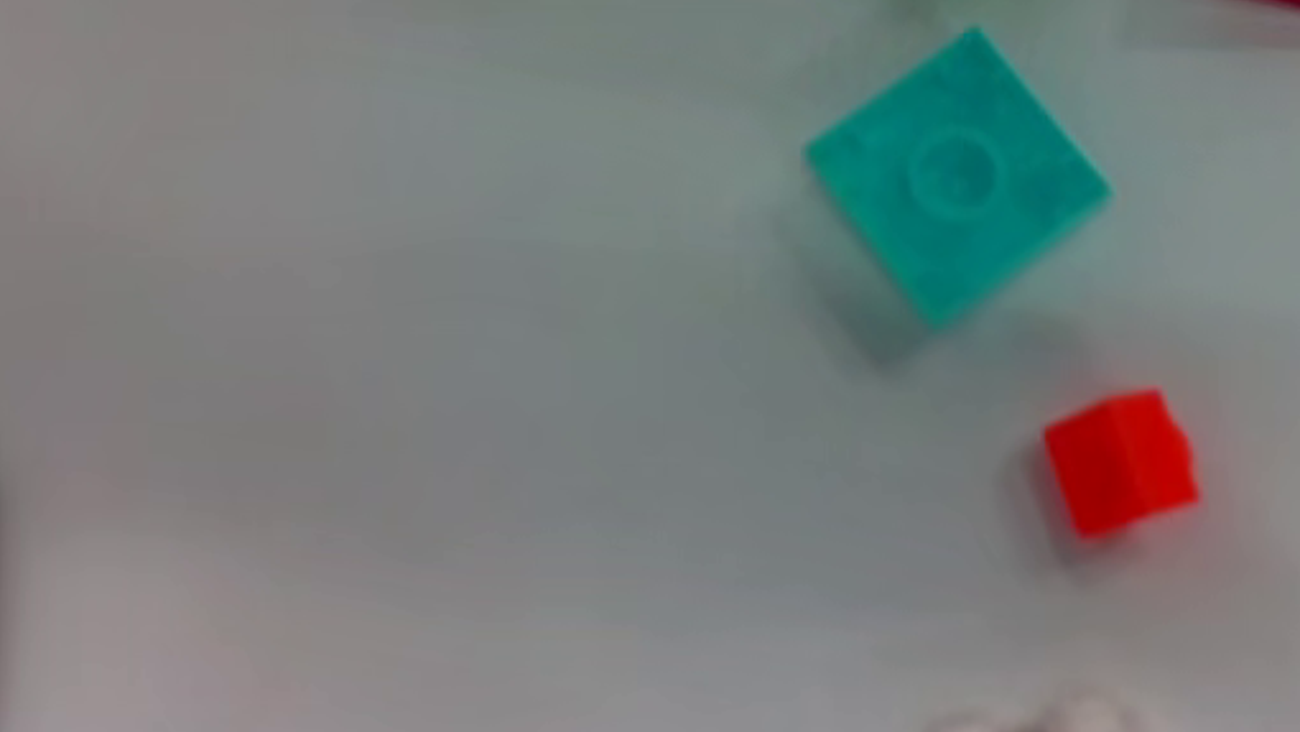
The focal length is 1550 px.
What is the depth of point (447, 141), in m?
0.246
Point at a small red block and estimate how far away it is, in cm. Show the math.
Position in the image: (1120, 455)
Edge pixels: (1058, 484), (1185, 438)
Size in pixels = sqrt((1185 - 1058)**2 + (484 - 438)**2) = 135 px
Physical size ~ 1.8 cm
Depth = focal length * physical size / size in pixels = 1550 * 1.8 / 135 = 20.7 cm
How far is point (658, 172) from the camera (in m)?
0.240
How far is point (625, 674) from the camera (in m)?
0.219
